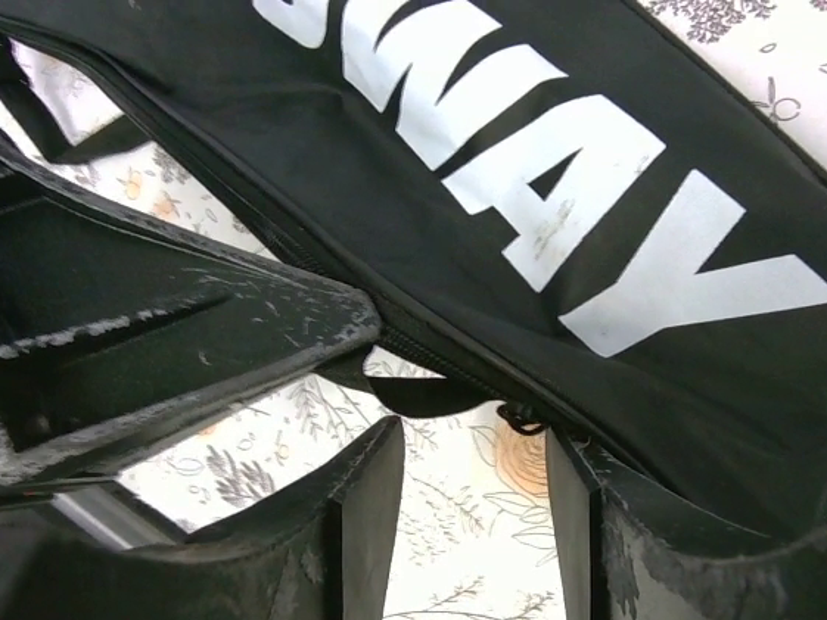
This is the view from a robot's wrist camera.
Which side of the fingers is the white logo at x=659, y=293 on, and how far over? Use a full sentence.
Seen from the wrist camera, the white logo at x=659, y=293 is offset from the fingertips by 4.9 centimetres to the right.

Would you need to slide right to line up with the bag at x=578, y=231? Write 1 for yes and 0 for no.
1

if the hand moves 1.1 centimetres straight ahead, does it still fall short of the white logo at x=659, y=293
Write 1 for yes and 0 for no.
1

